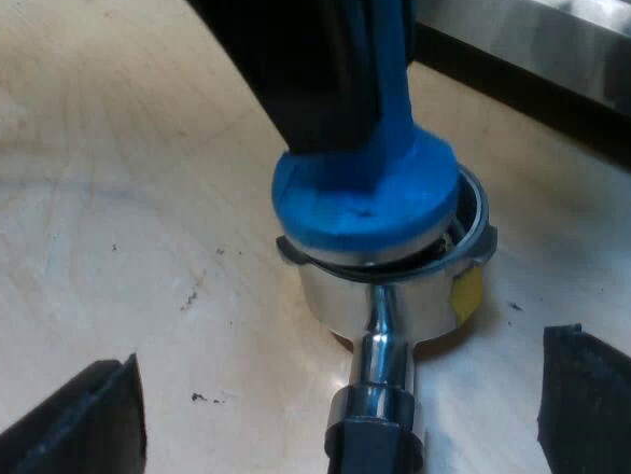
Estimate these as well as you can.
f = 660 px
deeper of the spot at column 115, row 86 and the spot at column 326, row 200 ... The spot at column 115, row 86.
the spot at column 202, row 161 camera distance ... 28 centimetres.
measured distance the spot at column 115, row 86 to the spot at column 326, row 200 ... 19 centimetres.
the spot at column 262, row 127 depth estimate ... 29 centimetres.
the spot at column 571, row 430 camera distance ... 10 centimetres.
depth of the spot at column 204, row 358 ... 21 centimetres.
